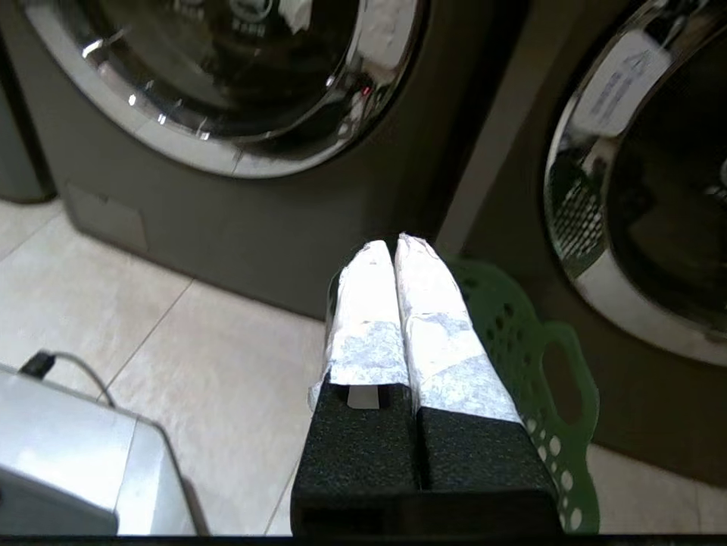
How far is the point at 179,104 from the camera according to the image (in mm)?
708

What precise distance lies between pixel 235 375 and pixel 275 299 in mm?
167

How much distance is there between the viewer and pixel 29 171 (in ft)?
3.17

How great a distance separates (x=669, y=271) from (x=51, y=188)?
3.722 ft

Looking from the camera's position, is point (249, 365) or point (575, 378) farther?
point (249, 365)

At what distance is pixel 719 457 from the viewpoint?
33.15 inches

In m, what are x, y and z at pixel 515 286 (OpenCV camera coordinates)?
(0.216, 0.018, 0.704)

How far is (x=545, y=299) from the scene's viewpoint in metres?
0.72

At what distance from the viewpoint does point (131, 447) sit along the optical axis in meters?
0.53

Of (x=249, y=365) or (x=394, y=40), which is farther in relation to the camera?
(x=249, y=365)

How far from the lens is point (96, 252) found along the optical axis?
0.99 metres

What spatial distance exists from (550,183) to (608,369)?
1.133 feet

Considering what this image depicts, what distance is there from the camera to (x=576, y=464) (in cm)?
56.5

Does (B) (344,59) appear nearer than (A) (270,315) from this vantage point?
Yes

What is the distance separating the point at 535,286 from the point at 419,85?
32.4 centimetres

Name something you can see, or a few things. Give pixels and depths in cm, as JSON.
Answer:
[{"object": "laundry basket", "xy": [531, 356], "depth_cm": 65.8}]

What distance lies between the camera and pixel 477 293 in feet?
2.44

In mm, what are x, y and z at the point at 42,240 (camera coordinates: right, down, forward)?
(-652, -66, 981)
